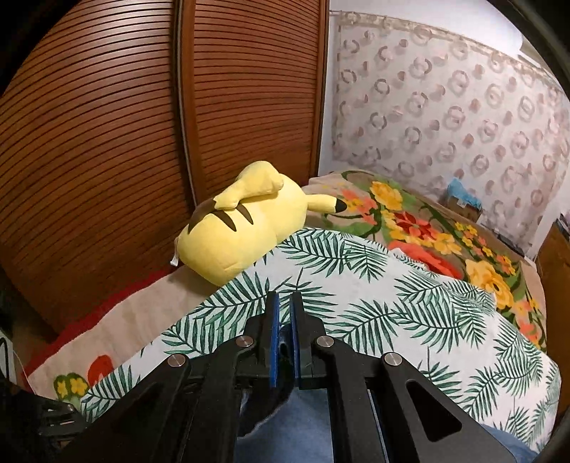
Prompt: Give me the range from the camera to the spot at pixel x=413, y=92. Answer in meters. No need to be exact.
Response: 1.19m, roughly.

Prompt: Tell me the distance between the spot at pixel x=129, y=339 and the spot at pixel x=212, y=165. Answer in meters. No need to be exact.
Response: About 0.56m.

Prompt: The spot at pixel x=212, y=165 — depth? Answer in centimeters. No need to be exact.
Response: About 65cm.

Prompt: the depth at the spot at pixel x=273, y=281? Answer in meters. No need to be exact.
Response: The depth is 0.29m.

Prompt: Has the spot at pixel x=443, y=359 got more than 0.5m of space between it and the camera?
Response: no

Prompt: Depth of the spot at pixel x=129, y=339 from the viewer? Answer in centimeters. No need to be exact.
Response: Depth: 40cm.

